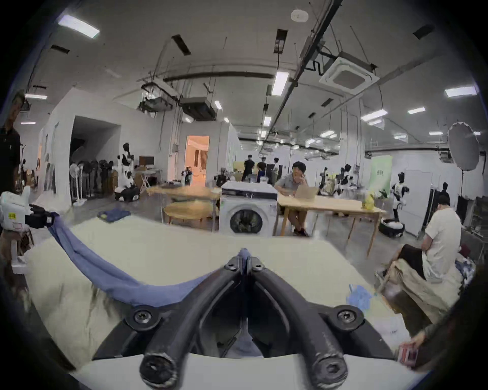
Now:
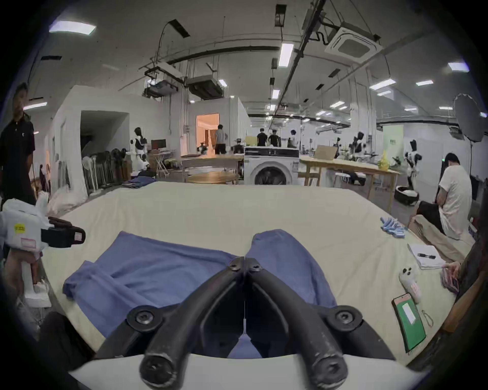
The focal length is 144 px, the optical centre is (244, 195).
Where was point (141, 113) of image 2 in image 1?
[134, 126]
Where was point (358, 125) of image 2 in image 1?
[346, 154]
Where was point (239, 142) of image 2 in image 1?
[222, 172]
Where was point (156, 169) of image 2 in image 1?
[141, 186]
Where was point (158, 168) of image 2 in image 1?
[143, 186]
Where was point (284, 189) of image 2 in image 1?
[253, 243]
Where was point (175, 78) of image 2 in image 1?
[171, 96]
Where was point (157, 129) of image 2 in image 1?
[147, 145]
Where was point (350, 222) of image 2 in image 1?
[311, 295]
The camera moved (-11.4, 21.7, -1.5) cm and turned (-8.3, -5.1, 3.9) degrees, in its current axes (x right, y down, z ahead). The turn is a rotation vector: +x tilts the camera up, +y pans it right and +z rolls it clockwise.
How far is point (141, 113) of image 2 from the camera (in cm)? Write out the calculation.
Match in image 1: (134, 126)
Lens distortion: too large to triangulate
Depth by eye ≈ 383.9 cm
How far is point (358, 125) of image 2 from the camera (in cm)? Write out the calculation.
Match in image 1: (346, 154)
Lens distortion: too large to triangulate
Depth by eye ≈ 442.4 cm
